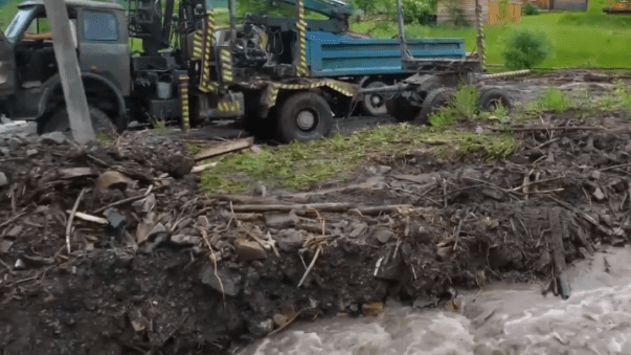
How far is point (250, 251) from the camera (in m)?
6.871
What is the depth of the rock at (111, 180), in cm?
752.7
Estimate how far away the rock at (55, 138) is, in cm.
828.9
